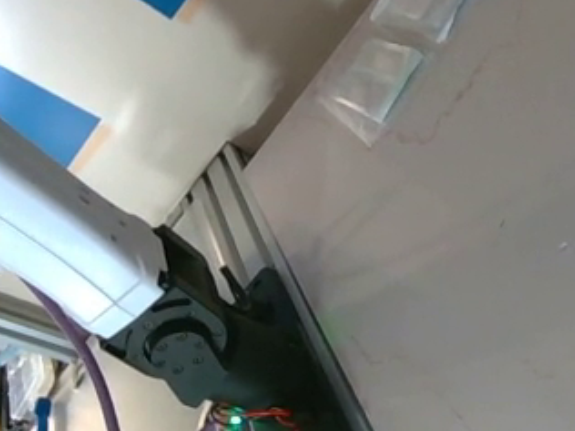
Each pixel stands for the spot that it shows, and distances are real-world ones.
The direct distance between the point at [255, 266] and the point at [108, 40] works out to 25.9 cm.
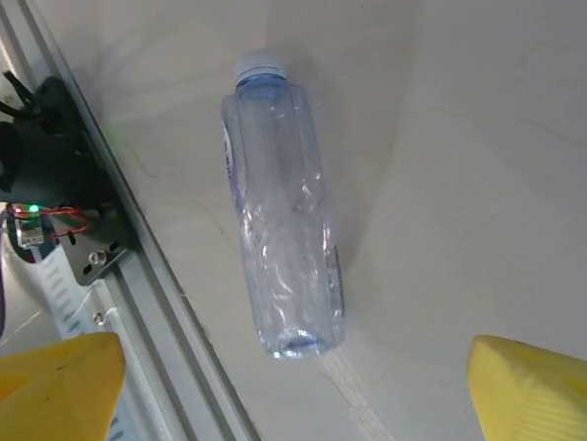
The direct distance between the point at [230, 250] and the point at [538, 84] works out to 21.5 cm.
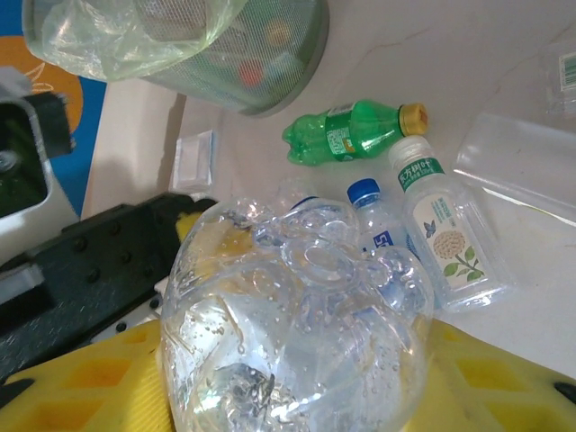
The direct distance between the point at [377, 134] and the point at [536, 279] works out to 18.6 cm.
